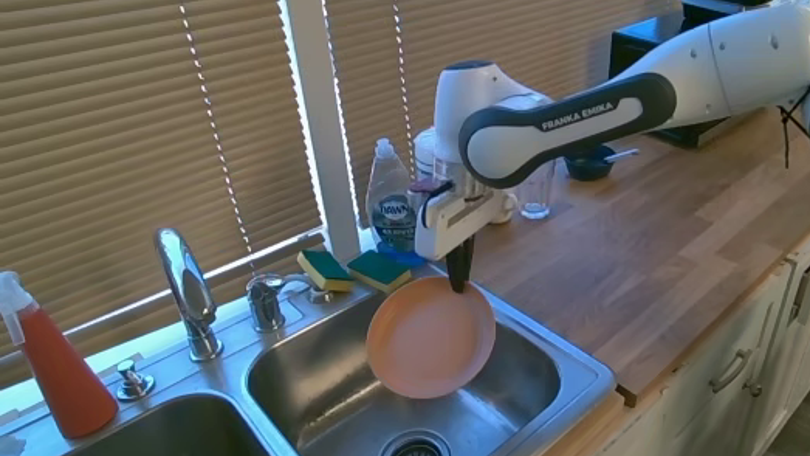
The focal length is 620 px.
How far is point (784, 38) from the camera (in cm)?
65.8
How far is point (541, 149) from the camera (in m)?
0.73
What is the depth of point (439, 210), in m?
0.83
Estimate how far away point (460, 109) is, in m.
0.82
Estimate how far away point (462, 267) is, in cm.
94.8
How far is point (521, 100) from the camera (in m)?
0.81
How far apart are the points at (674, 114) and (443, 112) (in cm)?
30.4
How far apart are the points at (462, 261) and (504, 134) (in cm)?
28.1
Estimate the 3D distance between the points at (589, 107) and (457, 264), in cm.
35.3
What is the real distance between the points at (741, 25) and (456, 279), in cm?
53.3
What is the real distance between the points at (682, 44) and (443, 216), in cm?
37.0
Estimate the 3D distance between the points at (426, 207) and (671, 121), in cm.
32.9
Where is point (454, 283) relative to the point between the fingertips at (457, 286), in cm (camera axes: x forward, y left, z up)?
-1.1, 0.4, 0.6
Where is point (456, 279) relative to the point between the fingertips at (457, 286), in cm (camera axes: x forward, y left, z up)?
-1.6, 0.1, 1.2
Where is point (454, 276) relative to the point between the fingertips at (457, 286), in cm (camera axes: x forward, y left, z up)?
-1.8, 0.4, 1.7
